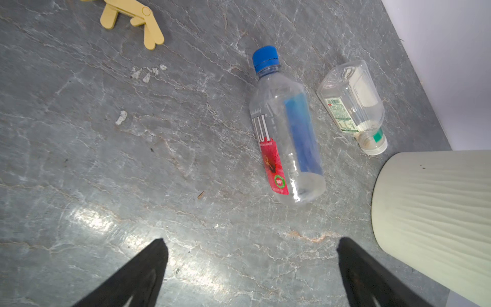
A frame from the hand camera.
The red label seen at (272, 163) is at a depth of 20.5cm.
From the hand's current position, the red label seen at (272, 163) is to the right.
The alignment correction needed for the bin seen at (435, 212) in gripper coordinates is 29.4cm right and 11.2cm down.
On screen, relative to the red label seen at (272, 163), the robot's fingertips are lower.
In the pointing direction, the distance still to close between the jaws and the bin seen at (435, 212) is 13.5cm.
